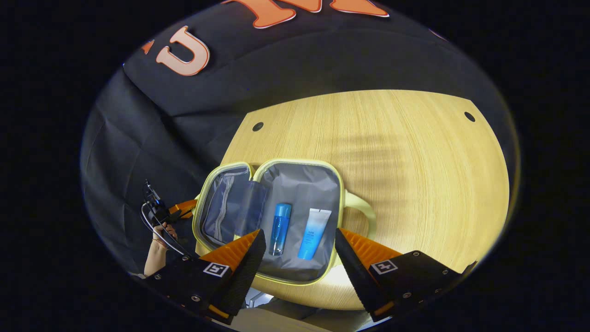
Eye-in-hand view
<question>How much distance separates the camera from the suitcase at (x=267, y=218)?</question>
<answer>Close to 0.313 meters.</answer>
<question>Nearer to camera: point (x=390, y=93), or the white-and-blue tube at (x=315, y=226)?</question>
<answer>The white-and-blue tube at (x=315, y=226), I think.</answer>
<question>which is nearer, point (x=305, y=201) or point (x=177, y=109)</question>
<answer>Point (x=305, y=201) sits closer.</answer>
<question>How far does point (x=315, y=76) lie from the point of view of this shot?</question>
<answer>I'd say 0.371 meters.</answer>
